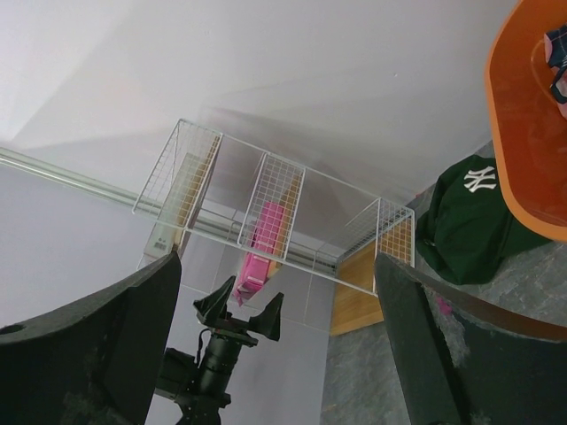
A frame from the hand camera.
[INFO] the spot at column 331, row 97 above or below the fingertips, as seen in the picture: above
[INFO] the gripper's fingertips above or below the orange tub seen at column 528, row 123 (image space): below
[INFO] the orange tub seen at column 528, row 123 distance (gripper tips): 12.3in
